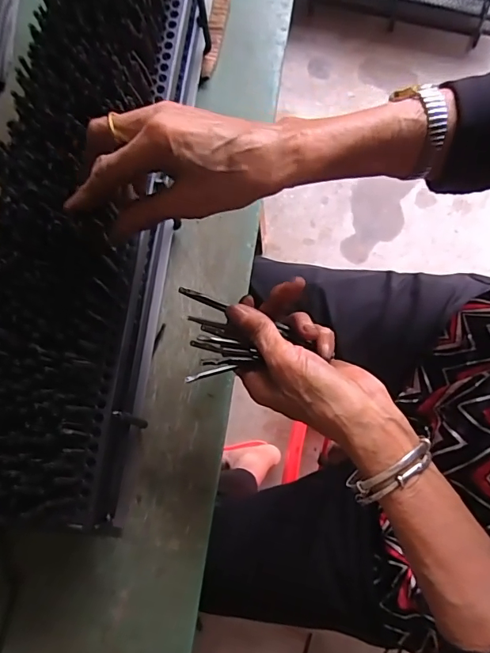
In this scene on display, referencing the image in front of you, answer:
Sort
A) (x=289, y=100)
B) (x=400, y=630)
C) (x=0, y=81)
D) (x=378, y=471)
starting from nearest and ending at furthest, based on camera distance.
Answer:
1. (x=378, y=471)
2. (x=400, y=630)
3. (x=0, y=81)
4. (x=289, y=100)

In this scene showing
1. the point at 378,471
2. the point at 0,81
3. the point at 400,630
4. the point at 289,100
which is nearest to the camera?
the point at 378,471

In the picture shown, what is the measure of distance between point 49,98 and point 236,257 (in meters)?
0.214

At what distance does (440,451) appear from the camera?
35.4 centimetres

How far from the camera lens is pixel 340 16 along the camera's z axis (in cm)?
133.5

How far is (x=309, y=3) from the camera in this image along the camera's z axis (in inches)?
52.72

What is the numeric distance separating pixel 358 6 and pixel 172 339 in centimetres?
129.8

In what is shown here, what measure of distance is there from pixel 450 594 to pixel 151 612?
27.1 cm

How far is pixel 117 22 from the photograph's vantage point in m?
0.419

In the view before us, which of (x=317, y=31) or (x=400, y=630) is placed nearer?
(x=400, y=630)

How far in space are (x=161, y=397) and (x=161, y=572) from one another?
0.546 feet

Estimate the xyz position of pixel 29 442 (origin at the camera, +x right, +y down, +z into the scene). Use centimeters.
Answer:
(-15.9, 8.8, 32.7)

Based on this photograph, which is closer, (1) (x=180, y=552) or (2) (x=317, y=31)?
(1) (x=180, y=552)

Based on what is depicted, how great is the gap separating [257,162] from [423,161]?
0.143m

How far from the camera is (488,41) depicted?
1.293 m

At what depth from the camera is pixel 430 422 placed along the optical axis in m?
0.392

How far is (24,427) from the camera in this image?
1.077ft

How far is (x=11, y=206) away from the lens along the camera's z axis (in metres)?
0.379

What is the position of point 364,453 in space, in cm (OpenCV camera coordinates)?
(7.7, 8.3, 27.9)

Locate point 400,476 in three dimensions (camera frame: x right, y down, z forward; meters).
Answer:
(0.099, 0.097, 0.276)

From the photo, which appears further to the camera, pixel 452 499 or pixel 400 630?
pixel 400 630

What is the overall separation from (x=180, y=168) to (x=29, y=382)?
0.192m

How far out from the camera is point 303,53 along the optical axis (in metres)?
1.328
